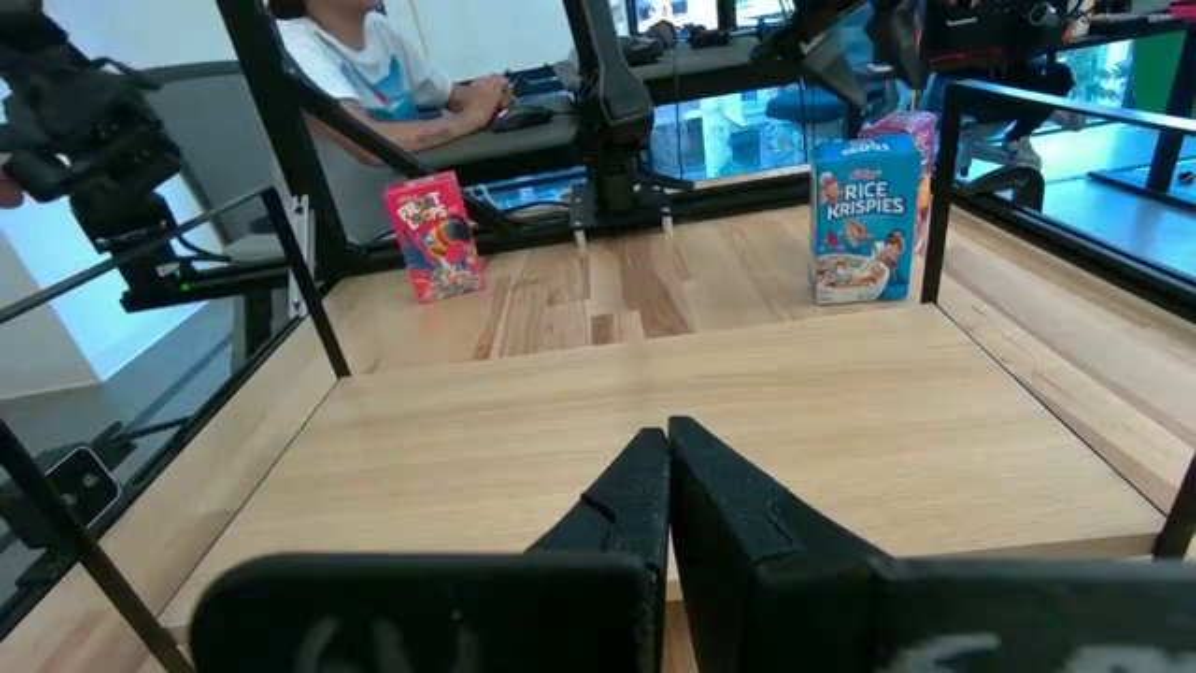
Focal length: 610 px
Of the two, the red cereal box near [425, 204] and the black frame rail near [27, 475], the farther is the red cereal box.
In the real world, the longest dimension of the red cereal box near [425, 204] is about 12.2 cm.
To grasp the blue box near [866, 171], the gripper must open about 7.6 cm.
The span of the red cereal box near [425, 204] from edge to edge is 7.2 cm.
